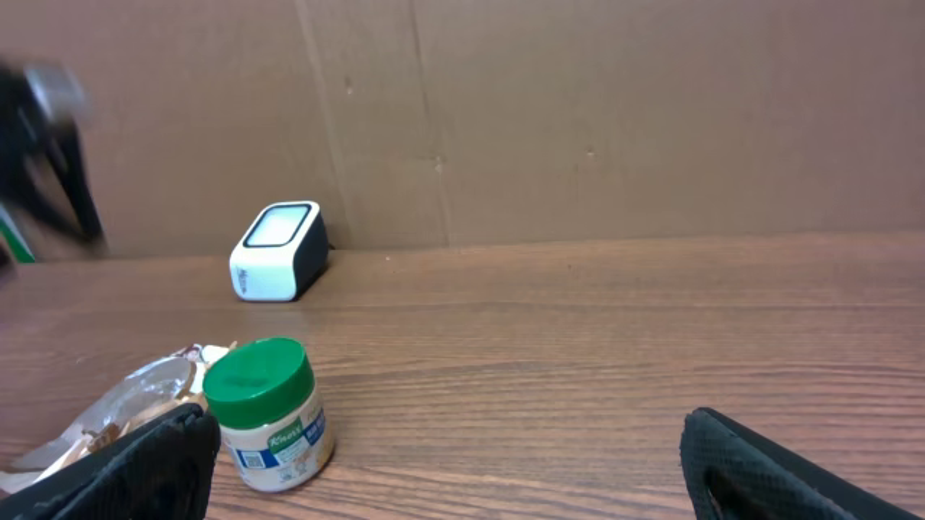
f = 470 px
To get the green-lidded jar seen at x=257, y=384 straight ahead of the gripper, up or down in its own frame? Down
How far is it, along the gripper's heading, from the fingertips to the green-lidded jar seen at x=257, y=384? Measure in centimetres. 15.8 centimetres
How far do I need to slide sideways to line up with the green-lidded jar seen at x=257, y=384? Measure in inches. Left: 4.9 inches
